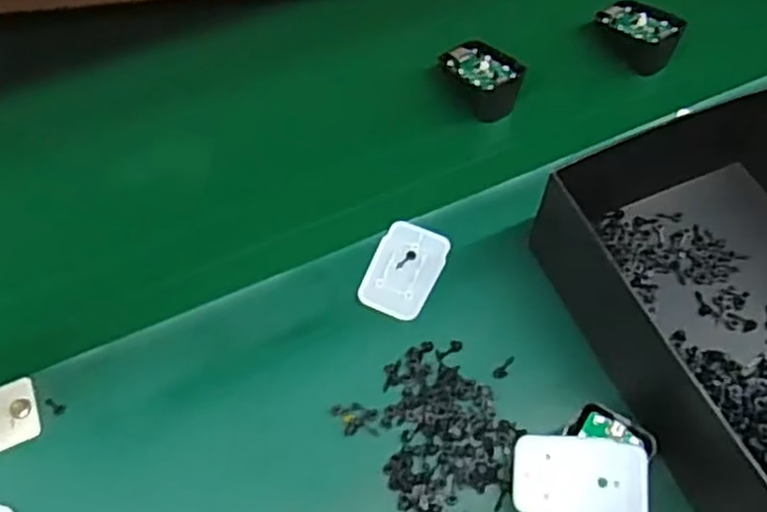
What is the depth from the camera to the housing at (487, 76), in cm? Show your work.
Opposite edges: (459, 44), (510, 113)
Physical size across the line of sight: about 6.8 cm
Size in pixels = sqrt((510 - 459)^2 + (113 - 44)^2) = 86 px
Focal length: about 740 px
Depth = focal length * physical size / size in pixels = 740 * 6.8 / 86 = 58.5 cm
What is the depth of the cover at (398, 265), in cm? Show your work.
Opposite edges: (424, 228), (384, 314)
Physical size across the line of sight: about 6.4 cm
Size in pixels = sqrt((424 - 384)^2 + (314 - 228)^2) = 95 px
Depth = focal length * physical size / size in pixels = 740 * 6.4 / 95 = 49.9 cm
